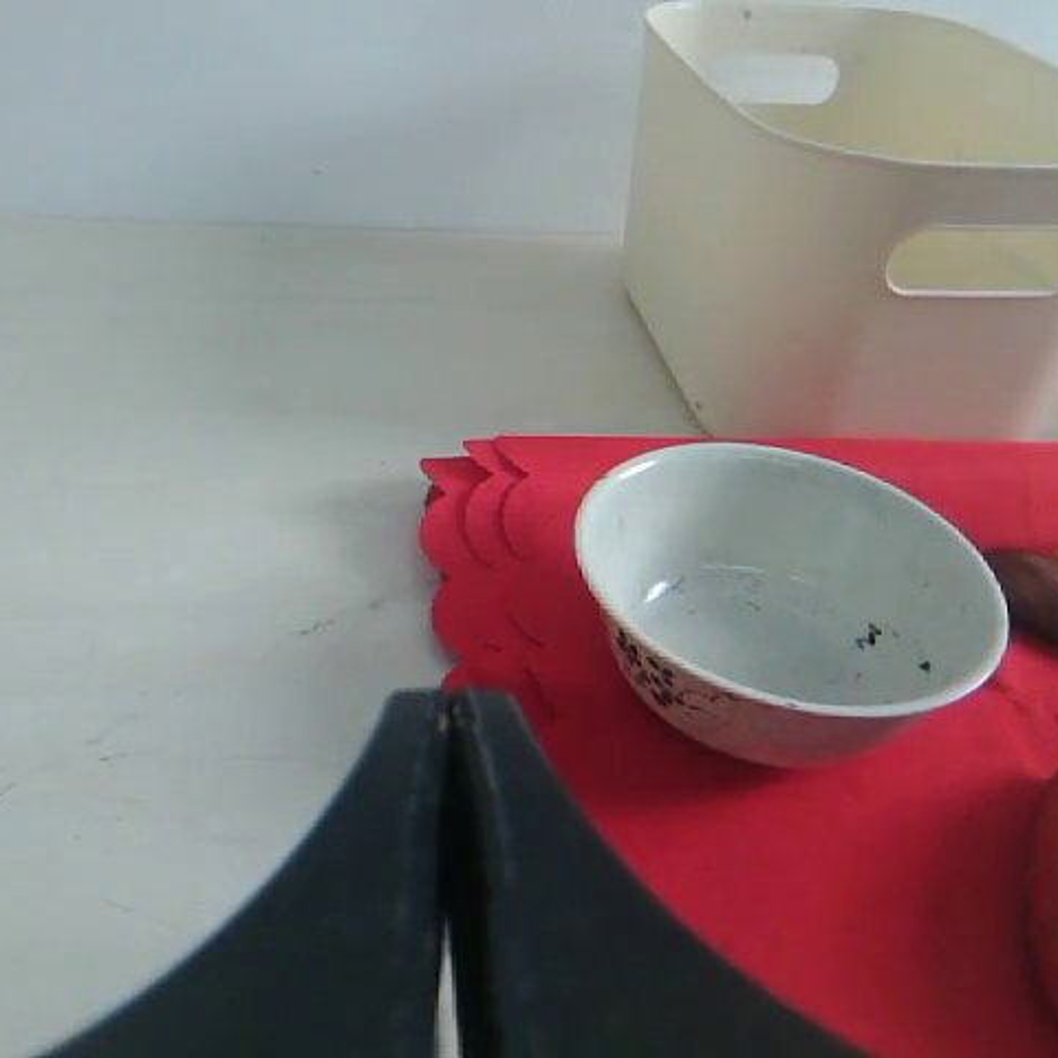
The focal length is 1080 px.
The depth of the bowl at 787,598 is 14.6 inches.
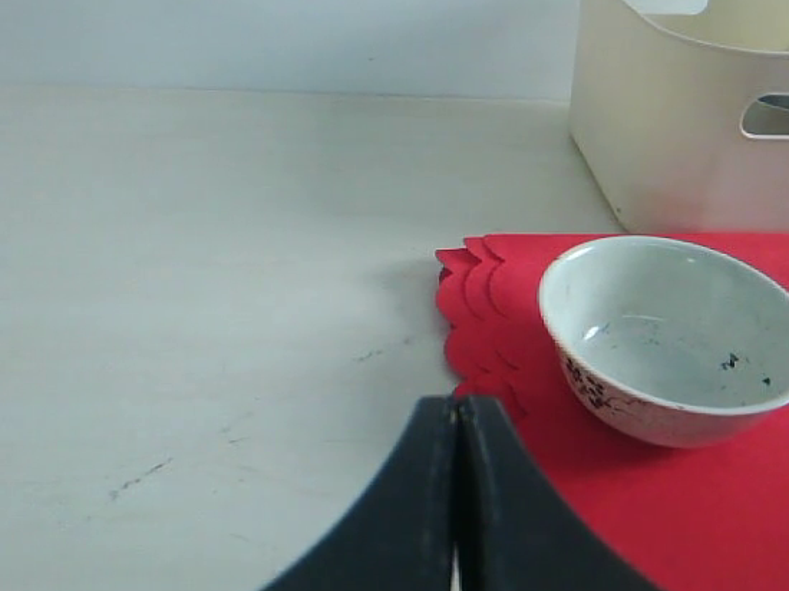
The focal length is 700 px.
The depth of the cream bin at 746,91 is 15.0 inches.
